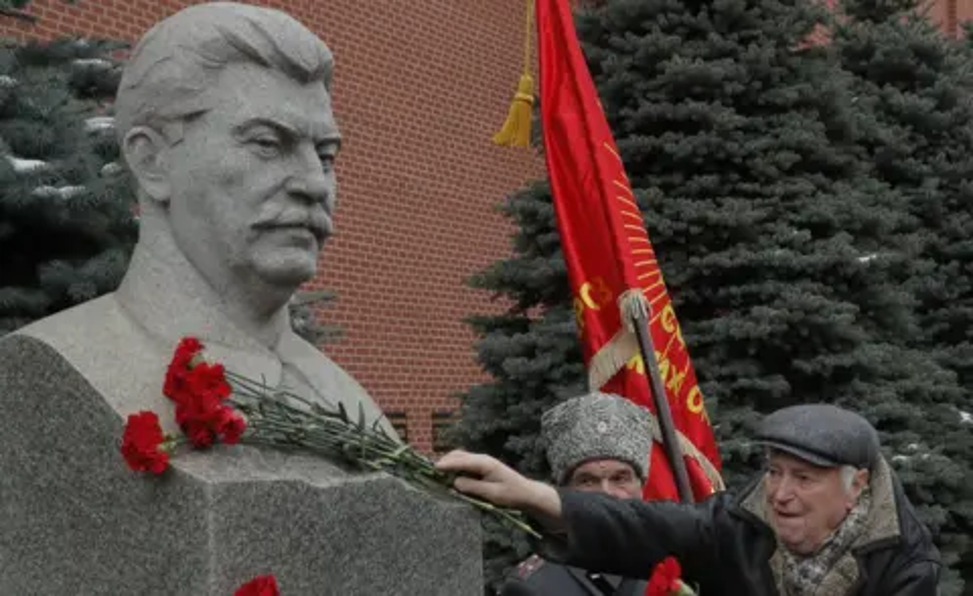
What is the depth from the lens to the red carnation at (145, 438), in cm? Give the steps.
Edges: (144, 410), (144, 472)
Real size across the line of sight ≈ 9.8 cm
Size in the image = 472 − 410 = 62 px
Focal length ≈ 1430 px
Depth = focal length × real size ÷ size in the image = 1430 × 9.8 ÷ 62 = 226.0 cm
